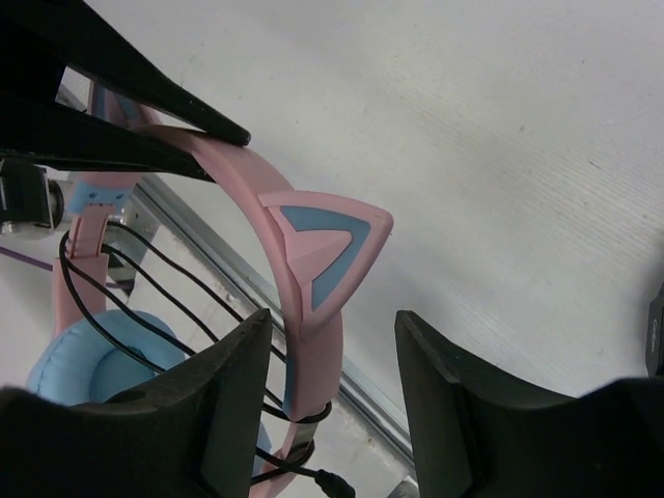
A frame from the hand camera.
what is distance of the spot at pixel (134, 350) to the camera
A: 221 mm
B: 365 mm

A

Estimate the camera's range to the headband at pixel (311, 342).
A: 144 mm
B: 92 mm
C: 346 mm
D: 223 mm

A

the spot at pixel (215, 195) or the spot at pixel (469, 271) nearer to camera
A: the spot at pixel (469, 271)
B: the spot at pixel (215, 195)

A

how far away is the spot at pixel (67, 349) from the camera in this shot
A: 141 mm
B: 298 mm
C: 433 mm
D: 205 mm

D

I'd like to know which is nearer the camera: the spot at pixel (563, 162) or the spot at pixel (293, 108).
A: the spot at pixel (563, 162)
B: the spot at pixel (293, 108)

A

What distance is the spot at pixel (2, 347) from the camera at?
A: 1306 mm
B: 712 mm

B

How far is it from the headband at pixel (311, 342) over to the spot at pixel (134, 350)?
A: 265 mm
B: 130 mm
C: 64 mm
D: 31 mm

B

What's the distance between the spot at pixel (67, 349) and the spot at pixel (215, 195)?
A: 482 mm
B: 305 mm
C: 762 mm

B

